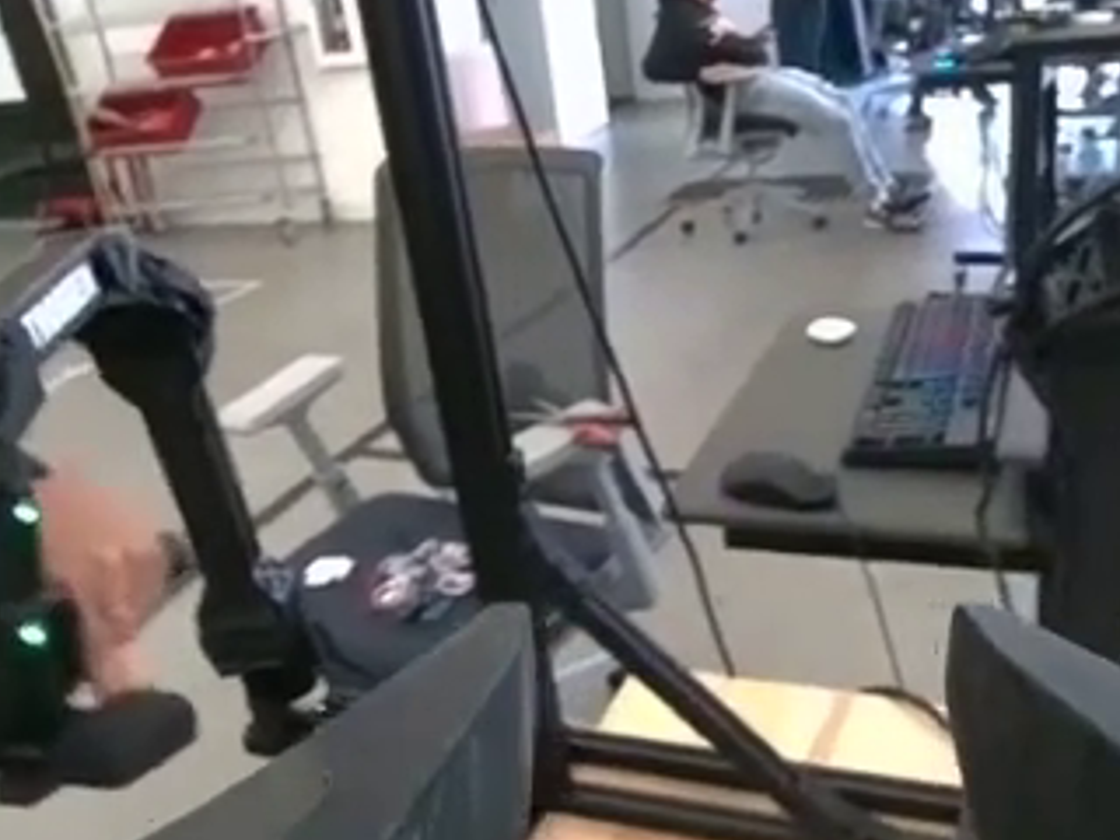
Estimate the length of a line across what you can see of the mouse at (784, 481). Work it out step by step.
True size ≈ 11.1 cm
Endpoints: (722, 481), (834, 481)
Size in the image = 834 - 722 = 112 px
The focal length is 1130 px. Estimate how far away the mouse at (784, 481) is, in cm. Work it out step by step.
Depth = focal length × true size / size in the image = 1130 × 11.1 / 112 = 112.0 cm
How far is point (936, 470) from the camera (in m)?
1.135
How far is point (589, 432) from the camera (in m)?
1.602
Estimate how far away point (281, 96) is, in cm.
559.5
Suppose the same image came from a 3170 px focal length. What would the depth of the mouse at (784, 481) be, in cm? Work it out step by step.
Depth = focal length × true size / size in the image = 3170 × 11.1 / 112 = 314.2 cm
